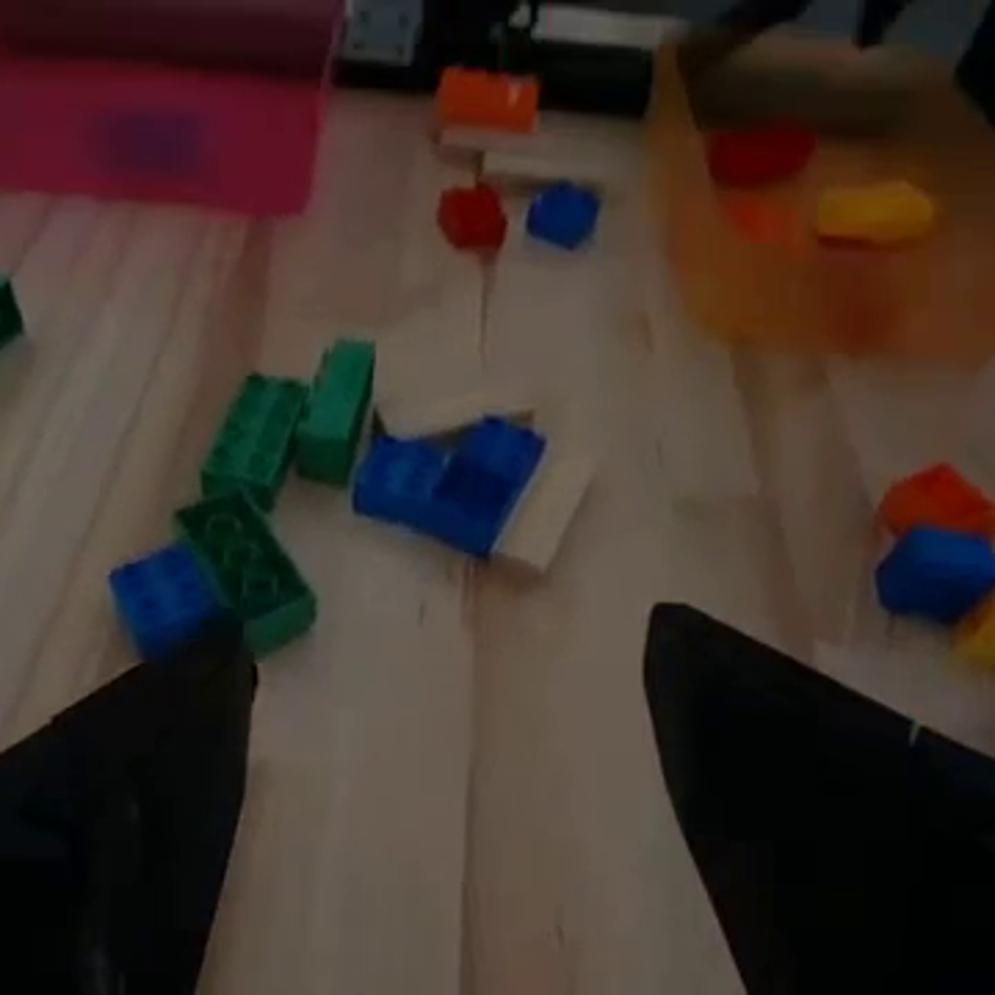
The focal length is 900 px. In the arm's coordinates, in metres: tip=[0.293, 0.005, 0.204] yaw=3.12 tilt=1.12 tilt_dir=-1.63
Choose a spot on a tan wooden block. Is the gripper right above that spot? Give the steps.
Tan wooden block: pixel (556, 487)
Going straight down, the gripper lands: below the picture
Gap right in the picture ≈ 0.076 m
Gap up in the picture ≈ 0.213 m
Picture right, in the arm's axes = (cos(yaw), sin(yaw)) = (cos(3.12), sin(3.12)) = (-1.000, 0.022)
Picture up, in the arm's axes = (-sin(yaw), cos(yaw)) = (-0.022, -1.000)
Move = gap right × picture right + gap up × picture up = 0.076 × (-1.000, 0.022) + 0.213 × (-0.022, -1.000) = (-0.081, -0.211) m
Goal = tip + move = (0.293, 0.005) + (-0.081, -0.211) = (0.212, -0.206) m
Distance to move = √((-0.081)² + (-0.211)²) = 0.226 m
Lined up (within 0.02 m)? 0.226 ≥ 0.02, so no
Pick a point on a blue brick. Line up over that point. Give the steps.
Blue brick: pixel (164, 592)
Going straight down, the gripper lands: below the picture
Gap right in the picture ≈ -0.080 m
Gap up in the picture ≈ 0.147 m
Picture right, in the arm's axes = (cos(yaw), sin(yaw)) = (cos(3.12), sin(3.12)) = (-1.000, 0.022)
Picture up, in the arm's axes = (-sin(yaw), cos(yaw)) = (-0.022, -1.000)
Move = gap right × picture right + gap up × picture up = -0.080 × (-1.000, 0.022) + 0.147 × (-0.022, -1.000) = (0.077, -0.149) m
Goal = tip + move = (0.293, 0.005) + (0.077, -0.149) = (0.370, -0.144) m
Distance to move = √(0.077² + (-0.149)²) = 0.168 m
Lined up before moving (within 0.02 m)? 0.168 ≥ 0.02, so no
